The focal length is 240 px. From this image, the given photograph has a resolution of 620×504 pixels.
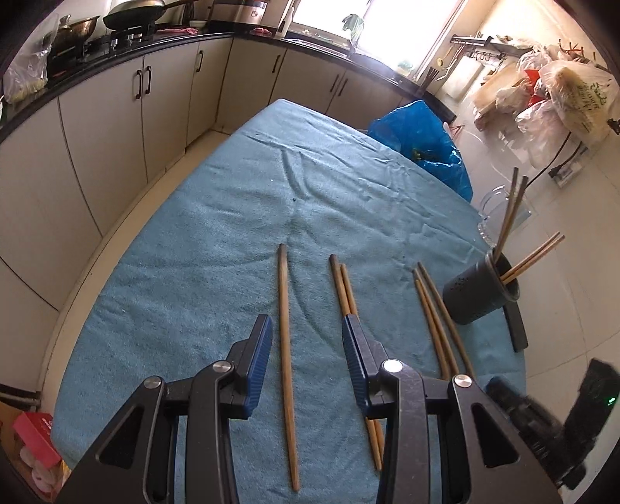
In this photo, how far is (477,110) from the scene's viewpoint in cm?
74.9

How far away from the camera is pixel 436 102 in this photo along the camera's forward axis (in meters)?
1.25

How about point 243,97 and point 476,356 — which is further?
point 243,97

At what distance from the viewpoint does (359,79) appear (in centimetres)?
106.9

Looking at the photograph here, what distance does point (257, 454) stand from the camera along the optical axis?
0.449ft

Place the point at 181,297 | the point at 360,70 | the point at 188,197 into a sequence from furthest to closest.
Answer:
the point at 360,70, the point at 188,197, the point at 181,297

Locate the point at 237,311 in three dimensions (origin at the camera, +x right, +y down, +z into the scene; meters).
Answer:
(-0.062, 0.045, 0.200)

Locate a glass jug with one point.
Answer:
(492,209)

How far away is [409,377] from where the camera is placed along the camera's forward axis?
0.224ft

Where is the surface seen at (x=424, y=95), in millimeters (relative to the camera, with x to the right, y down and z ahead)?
(862, -1212, 1303)

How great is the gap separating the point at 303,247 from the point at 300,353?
0.12 m

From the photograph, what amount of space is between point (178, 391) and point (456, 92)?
1.80 metres

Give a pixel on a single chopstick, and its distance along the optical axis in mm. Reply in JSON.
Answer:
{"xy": [286, 349], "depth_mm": 196}

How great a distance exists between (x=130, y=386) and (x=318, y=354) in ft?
0.55

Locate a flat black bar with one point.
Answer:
(517, 325)

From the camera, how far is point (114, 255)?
806mm

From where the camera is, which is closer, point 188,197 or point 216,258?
point 216,258

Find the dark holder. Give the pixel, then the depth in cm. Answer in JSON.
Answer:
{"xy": [481, 294], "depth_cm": 25.1}

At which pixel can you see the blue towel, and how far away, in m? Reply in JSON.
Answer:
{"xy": [193, 232], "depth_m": 0.221}

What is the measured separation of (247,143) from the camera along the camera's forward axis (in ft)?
1.09

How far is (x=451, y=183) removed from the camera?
607mm

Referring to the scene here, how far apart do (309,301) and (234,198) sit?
14.8 centimetres

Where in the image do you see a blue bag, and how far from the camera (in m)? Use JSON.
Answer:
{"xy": [422, 143], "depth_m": 0.729}
